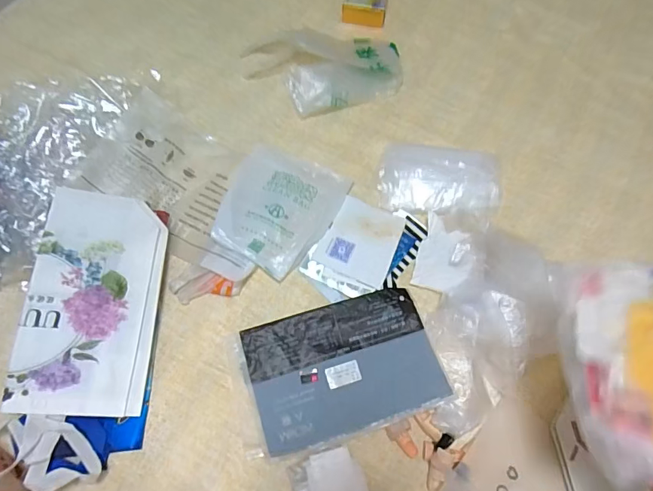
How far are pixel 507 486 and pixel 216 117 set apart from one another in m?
0.738

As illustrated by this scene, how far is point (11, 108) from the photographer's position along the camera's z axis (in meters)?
0.682

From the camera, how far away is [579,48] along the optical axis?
860 mm

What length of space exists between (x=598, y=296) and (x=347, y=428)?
0.366 meters

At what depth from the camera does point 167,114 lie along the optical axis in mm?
744

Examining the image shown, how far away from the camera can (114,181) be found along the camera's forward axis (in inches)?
27.89

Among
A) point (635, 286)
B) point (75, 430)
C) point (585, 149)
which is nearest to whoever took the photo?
point (635, 286)

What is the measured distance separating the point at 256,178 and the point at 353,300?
0.252 metres

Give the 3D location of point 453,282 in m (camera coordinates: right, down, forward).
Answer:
(0.198, 0.058, 0.688)

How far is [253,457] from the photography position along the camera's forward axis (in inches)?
23.61

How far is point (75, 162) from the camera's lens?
26.99 inches

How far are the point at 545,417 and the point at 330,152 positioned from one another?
53.4 centimetres

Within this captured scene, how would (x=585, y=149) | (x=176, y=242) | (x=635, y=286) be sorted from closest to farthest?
(x=635, y=286) → (x=176, y=242) → (x=585, y=149)

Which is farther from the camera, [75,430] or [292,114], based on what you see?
[292,114]

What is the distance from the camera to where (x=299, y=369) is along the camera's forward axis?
651 mm

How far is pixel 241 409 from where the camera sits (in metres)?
0.628

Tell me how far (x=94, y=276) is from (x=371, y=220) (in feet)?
1.421

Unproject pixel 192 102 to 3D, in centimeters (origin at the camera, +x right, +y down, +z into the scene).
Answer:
(-24.4, -26.0, 80.3)

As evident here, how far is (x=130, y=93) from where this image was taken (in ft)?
2.402

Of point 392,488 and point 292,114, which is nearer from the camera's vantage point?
point 392,488

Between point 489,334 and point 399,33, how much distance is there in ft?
1.931

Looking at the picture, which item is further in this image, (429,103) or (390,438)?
(429,103)

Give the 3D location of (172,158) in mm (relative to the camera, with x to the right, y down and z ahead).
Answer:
(-259, -146, 745)
